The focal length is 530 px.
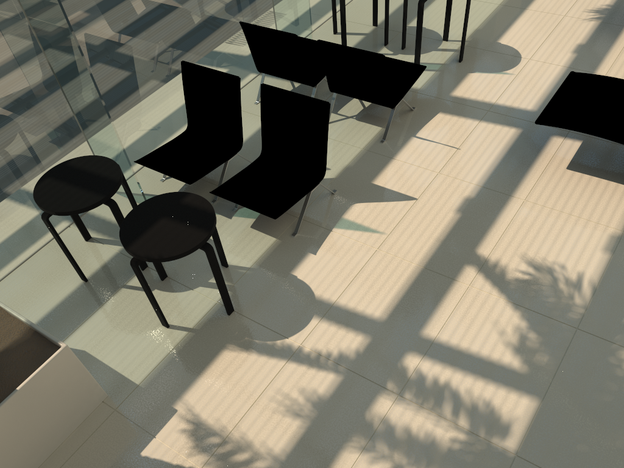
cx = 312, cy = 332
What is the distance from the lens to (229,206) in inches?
195

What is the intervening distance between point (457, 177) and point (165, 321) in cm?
293

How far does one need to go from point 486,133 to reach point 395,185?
1179 millimetres

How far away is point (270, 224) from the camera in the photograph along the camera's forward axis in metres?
4.76

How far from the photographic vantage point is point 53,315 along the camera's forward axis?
4.34 metres

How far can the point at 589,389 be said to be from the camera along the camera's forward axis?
352 centimetres

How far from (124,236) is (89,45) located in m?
1.97

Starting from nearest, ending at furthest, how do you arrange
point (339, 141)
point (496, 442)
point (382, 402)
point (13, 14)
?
point (496, 442) < point (382, 402) < point (13, 14) < point (339, 141)

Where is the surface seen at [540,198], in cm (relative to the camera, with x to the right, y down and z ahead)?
(199, -117, 463)

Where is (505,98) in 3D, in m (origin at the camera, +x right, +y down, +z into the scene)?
(2.03, -2.46, 5.57)

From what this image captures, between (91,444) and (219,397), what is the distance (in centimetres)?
91

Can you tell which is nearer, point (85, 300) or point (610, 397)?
point (610, 397)

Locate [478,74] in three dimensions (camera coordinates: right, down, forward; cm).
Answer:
(185, -287, 589)

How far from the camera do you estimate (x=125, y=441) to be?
11.8ft

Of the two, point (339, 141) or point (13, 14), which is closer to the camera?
point (13, 14)

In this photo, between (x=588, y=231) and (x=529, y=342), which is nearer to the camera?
(x=529, y=342)

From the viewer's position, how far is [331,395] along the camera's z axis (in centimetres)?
367

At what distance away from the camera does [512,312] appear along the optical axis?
3944 mm

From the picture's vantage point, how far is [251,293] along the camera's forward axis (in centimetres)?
429

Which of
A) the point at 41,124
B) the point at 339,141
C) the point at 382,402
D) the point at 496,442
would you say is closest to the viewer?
the point at 496,442

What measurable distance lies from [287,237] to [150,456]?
7.08 feet

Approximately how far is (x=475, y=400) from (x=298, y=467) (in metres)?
1.25

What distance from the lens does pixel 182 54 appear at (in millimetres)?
5270
